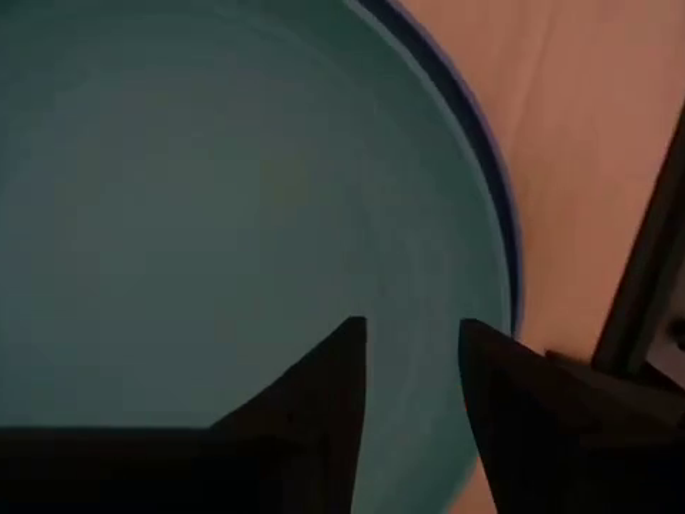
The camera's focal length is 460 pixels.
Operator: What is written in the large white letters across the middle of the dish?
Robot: There are no large white letters across the middle of the dish; it appears plain there.
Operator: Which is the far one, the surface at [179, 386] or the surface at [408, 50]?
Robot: the surface at [179, 386]
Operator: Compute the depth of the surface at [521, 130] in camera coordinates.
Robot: 0.171 m
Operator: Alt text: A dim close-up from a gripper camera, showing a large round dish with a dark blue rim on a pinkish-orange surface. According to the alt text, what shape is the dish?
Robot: Round
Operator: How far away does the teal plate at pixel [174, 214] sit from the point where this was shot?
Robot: 0.188 m
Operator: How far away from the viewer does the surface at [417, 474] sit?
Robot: 0.195 m
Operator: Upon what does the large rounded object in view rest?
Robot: On a pinkish-orange surface
